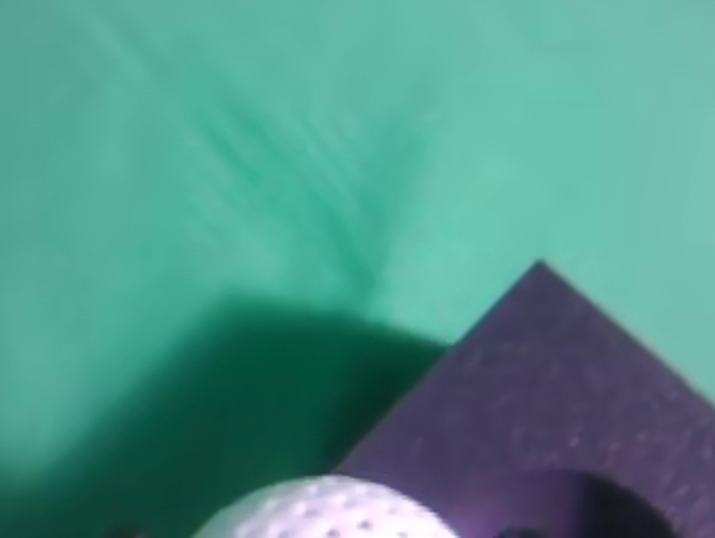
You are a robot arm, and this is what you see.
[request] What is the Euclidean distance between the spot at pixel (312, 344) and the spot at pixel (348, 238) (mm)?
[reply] 31 mm.
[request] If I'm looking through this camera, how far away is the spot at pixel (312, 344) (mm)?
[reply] 277 mm.
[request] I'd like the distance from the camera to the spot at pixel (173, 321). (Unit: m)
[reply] 0.284 m.
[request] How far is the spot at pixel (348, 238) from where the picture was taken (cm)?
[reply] 28.6 cm.
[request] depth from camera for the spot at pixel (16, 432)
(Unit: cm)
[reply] 27.8 cm.
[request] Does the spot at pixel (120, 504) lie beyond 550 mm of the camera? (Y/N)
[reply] N.
